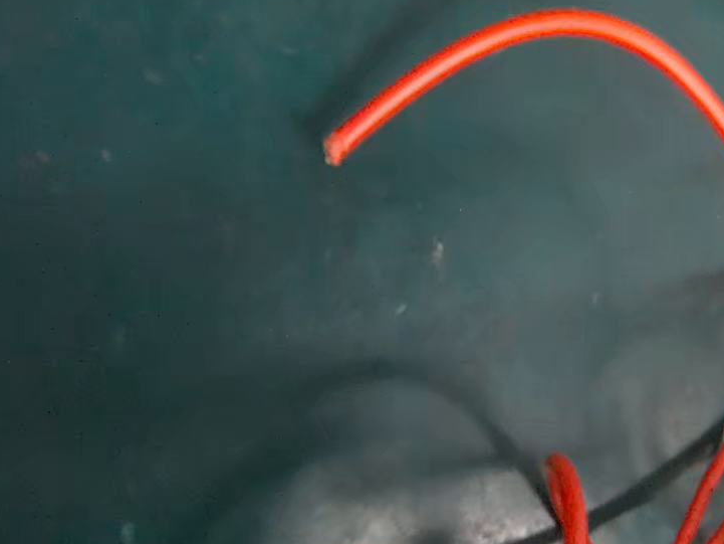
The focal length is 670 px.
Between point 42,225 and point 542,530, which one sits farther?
point 542,530

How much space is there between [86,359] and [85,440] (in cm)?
1.0

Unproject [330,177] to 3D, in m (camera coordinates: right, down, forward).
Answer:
(-0.003, -0.013, 0.111)

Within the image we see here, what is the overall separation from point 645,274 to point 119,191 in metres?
0.091

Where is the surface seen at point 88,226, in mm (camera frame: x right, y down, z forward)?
(-33, -4, 102)

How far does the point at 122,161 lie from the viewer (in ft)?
0.338

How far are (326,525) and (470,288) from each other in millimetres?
44

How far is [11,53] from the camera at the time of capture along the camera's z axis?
10.0 cm

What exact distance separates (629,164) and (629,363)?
0.037 meters

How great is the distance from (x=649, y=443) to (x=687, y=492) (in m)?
0.016

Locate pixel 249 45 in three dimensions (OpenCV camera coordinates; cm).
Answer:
(-1.4, -2.9, 10.8)

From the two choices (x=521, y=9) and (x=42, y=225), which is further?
(x=521, y=9)

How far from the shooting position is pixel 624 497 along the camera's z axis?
0.126 meters

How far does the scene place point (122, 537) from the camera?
10.1 centimetres

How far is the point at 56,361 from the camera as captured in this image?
0.100m

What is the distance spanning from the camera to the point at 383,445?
0.367ft

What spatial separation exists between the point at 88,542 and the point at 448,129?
3.07 inches

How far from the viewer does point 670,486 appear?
13.0 cm

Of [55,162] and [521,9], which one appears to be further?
[521,9]

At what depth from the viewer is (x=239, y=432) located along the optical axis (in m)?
0.106

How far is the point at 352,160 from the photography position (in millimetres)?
112
